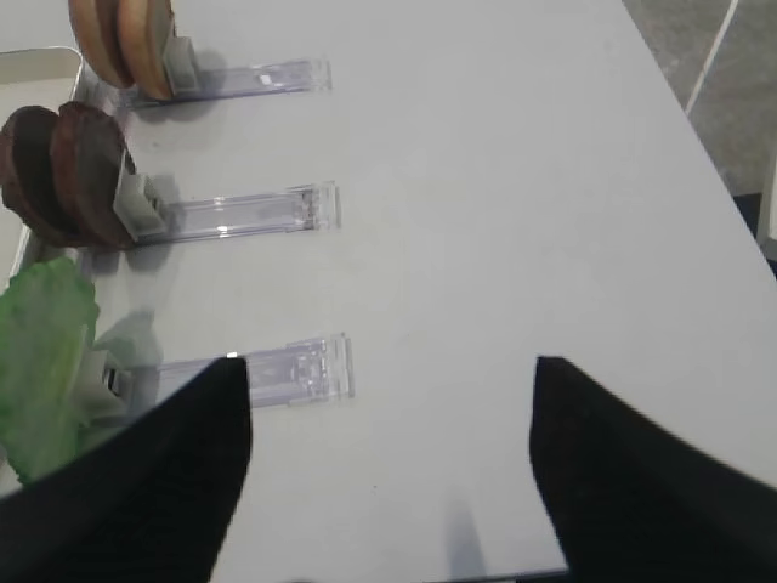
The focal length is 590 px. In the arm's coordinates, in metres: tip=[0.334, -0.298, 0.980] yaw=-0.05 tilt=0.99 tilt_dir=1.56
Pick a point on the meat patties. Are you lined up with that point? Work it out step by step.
Meat patties: at (67, 176)
Going straight down, the gripper lands at: (413, 565)
Gap right in the picture ≈ -0.186 m
Gap up in the picture ≈ 0.185 m
Picture right, in the arm's axes = (cos(yaw), sin(yaw)) = (cos(-0.05), sin(-0.05)) = (0.999, -0.050)
Picture up, in the arm's axes = (-sin(yaw), cos(yaw)) = (0.050, 0.999)
Move = gap right · picture right + gap up · picture up = -0.186 · (0.999, -0.050) + 0.185 · (0.050, 0.999) = (-0.177, 0.194) m
Target = tip + move = (0.334, -0.298) + (-0.177, 0.194) = (0.157, -0.104) m
Distance to move = √((-0.177)² + 0.194²) = 0.263 m
Lined up (within 0.02 m)? 0.263 ≥ 0.02, so no
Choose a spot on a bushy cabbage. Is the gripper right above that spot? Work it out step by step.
Bushy cabbage: at (43, 352)
Going straight down, the gripper lands at: (413, 565)
Gap right in the picture ≈ -0.168 m
Gap up in the picture ≈ 0.079 m
Picture right, in the arm's axes = (cos(yaw), sin(yaw)) = (cos(-0.05), sin(-0.05)) = (0.999, -0.050)
Picture up, in the arm's axes = (-sin(yaw), cos(yaw)) = (0.050, 0.999)
Move = gap right · picture right + gap up · picture up = -0.168 · (0.999, -0.050) + 0.079 · (0.050, 0.999) = (-0.164, 0.087) m
Target = tip + move = (0.334, -0.298) + (-0.164, 0.087) = (0.170, -0.211) m
Distance to move = √((-0.164)² + 0.087²) = 0.186 m
Lined up (within 0.02 m)? 0.186 ≥ 0.02, so no
